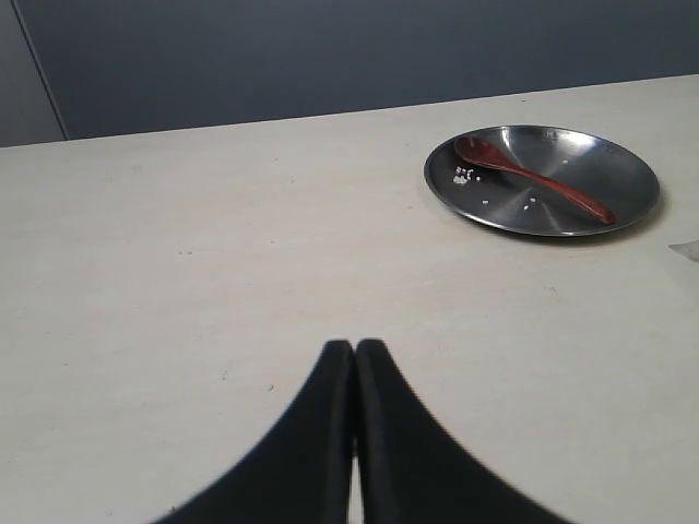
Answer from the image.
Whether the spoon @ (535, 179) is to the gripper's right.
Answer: Yep.
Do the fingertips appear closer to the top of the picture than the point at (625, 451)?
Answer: Yep.
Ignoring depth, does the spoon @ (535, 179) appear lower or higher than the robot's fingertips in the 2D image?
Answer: Higher.
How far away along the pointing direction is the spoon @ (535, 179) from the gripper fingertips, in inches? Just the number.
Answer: 14.3
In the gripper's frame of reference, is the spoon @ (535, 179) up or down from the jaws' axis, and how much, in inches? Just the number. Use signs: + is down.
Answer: 1.9
